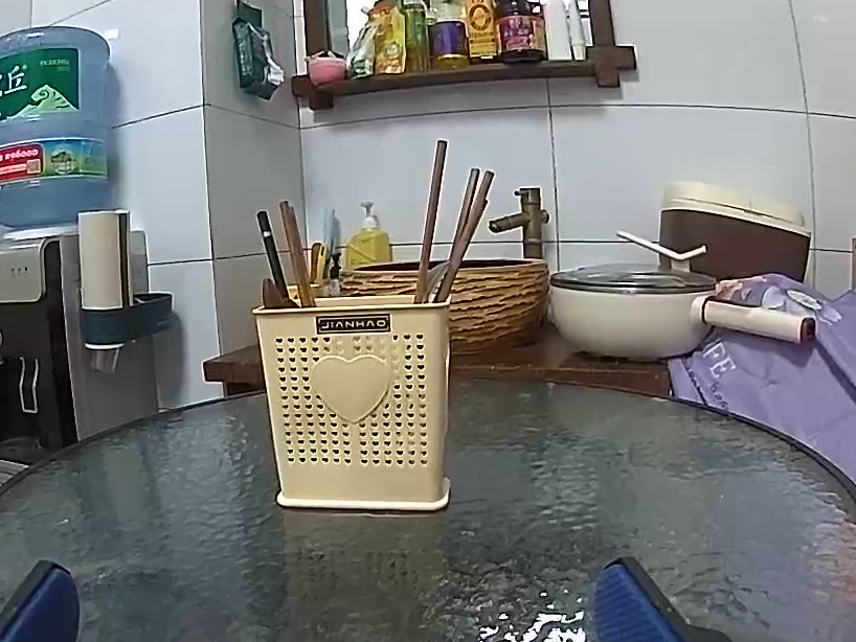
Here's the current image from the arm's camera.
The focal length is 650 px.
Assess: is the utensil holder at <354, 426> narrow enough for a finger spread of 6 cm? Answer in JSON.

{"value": false}

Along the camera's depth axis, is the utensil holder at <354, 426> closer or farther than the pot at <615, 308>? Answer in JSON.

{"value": "closer"}

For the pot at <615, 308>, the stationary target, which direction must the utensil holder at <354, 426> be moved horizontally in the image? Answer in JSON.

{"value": "right"}

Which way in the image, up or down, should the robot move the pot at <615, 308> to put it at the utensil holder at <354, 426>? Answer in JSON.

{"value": "down"}

